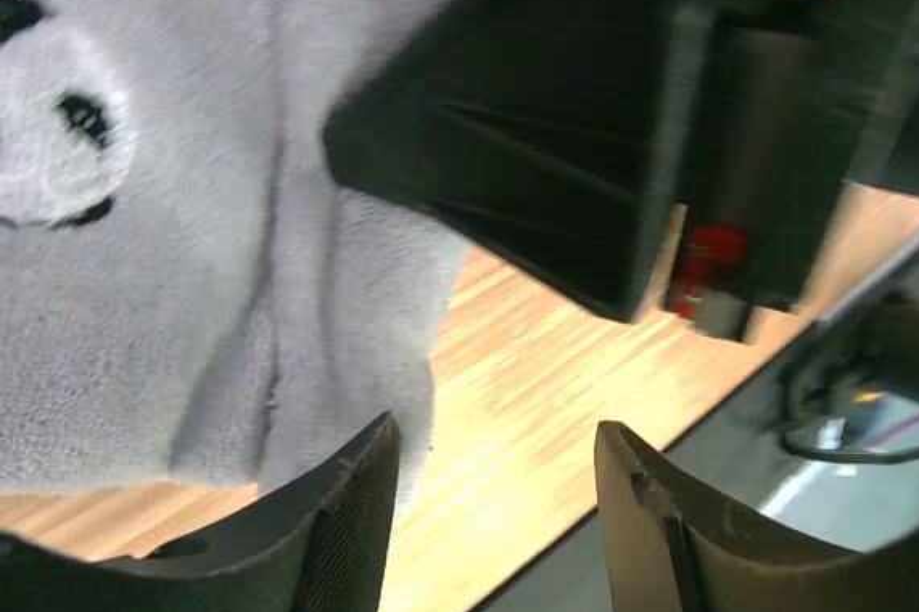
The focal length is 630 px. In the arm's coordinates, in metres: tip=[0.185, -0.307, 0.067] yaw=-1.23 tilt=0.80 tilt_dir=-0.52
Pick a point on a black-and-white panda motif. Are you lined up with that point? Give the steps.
Black-and-white panda motif: at (66, 132)
Spot straight below the gripper: (415, 374)
Error right in the picture ≈ -0.069 m
Error up in the picture ≈ 0.067 m
Picture right, in the arm's axes = (cos(yaw), sin(yaw)) = (cos(-1.23), sin(-1.23)) = (0.334, -0.942)
Picture up, in the arm's axes = (-sin(yaw), cos(yaw)) = (0.942, 0.334)
Move = error right × picture right + error up × picture up = -0.069 × (0.334, -0.942) + 0.067 × (0.942, 0.334) = (0.040, 0.087) m
Goal = tip + move = (0.185, -0.307) + (0.040, 0.087) = (0.225, -0.220) m
Distance to move = √(0.040² + 0.087²) = 0.096 m
Lined up (within 0.02 m)? 0.096 ≥ 0.02, so no
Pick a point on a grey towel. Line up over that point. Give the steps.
Grey towel: at (216, 310)
Spot straight below the gripper: (415, 374)
Error right in the picture ≈ -0.049 m
Error up in the picture ≈ 0.029 m
Picture right, in the arm's axes = (cos(yaw), sin(yaw)) = (cos(-1.23), sin(-1.23)) = (0.334, -0.942)
Picture up, in the arm's axes = (-sin(yaw), cos(yaw)) = (0.942, 0.334)
Move = error right × picture right + error up × picture up = -0.049 × (0.334, -0.942) + 0.029 × (0.942, 0.334) = (0.011, 0.056) m
Goal = tip + move = (0.185, -0.307) + (0.011, 0.056) = (0.196, -0.251) m
Distance to move = √(0.011² + 0.056²) = 0.057 m
Already lined up (within 0.02 m)? 0.057 ≥ 0.02, so no
